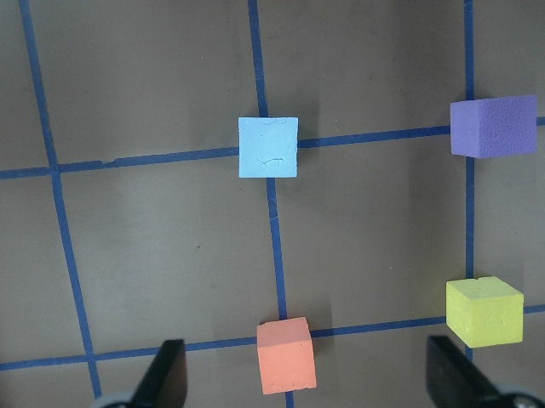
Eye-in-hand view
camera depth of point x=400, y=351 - 19.5 inches
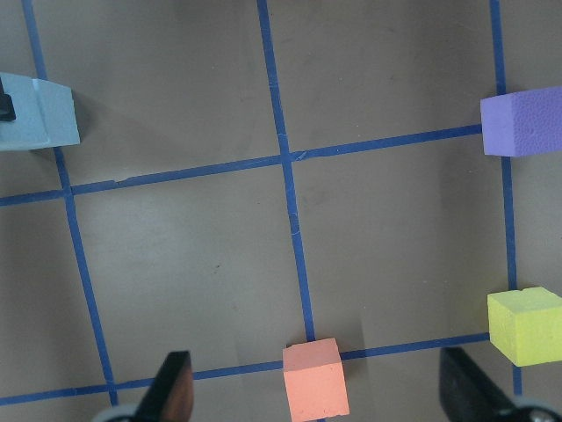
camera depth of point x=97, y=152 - 17.1 inches
